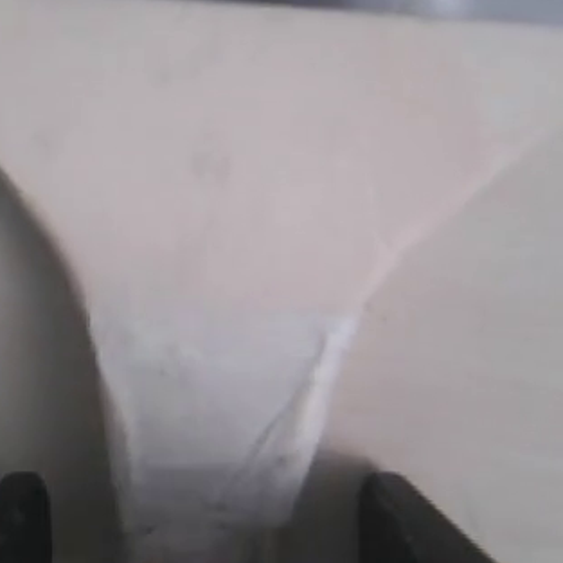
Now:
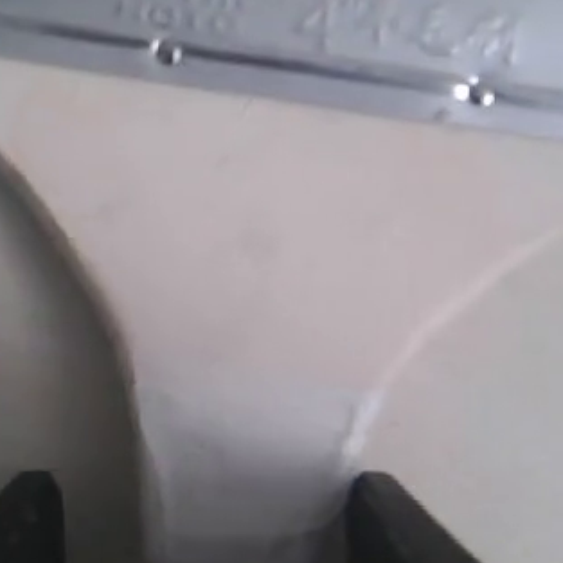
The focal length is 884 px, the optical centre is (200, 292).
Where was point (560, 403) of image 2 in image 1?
[434, 246]
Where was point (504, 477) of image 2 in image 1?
[393, 335]
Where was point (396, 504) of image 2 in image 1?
on the gripper
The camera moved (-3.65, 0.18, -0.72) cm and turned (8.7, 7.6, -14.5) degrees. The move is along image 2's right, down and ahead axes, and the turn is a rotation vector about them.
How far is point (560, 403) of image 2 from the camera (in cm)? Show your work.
In image 1: (434, 246)
Lens distortion: small
Without the rotation = (434, 246) rotated by (-8.7, -7.6, 14.5) degrees = (302, 423)
Parallax in x = 302 - 560 = -258 px
Pixels from centre = 302 - 200 = 102 px
Depth = (focal length × move right - pixels from centre × move ahead) / parallax = (884 × (-3.65) - 102 × (-0.72)) / (-258) = (-3226.6 - (-73.44)) / (-258) = -3153.16 / (-258) = 12.2 cm
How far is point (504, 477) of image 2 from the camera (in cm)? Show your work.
In image 1: (393, 335)
Lens distortion: small
Without the rotation = (393, 335) rotated by (-8.7, -7.6, 14.5) degrees = (243, 501)
Parallax in x = 243 - 504 = -261 px
Pixels from centre = 243 - 200 = 43 px
Depth = (focal length × move right - pixels from centre × move ahead) / parallax = (884 × (-3.65) - 43 × (-0.72)) / (-261) = (-3226.6 - (-30.96)) / (-261) = -3195.64 / (-261) = 12.2 cm
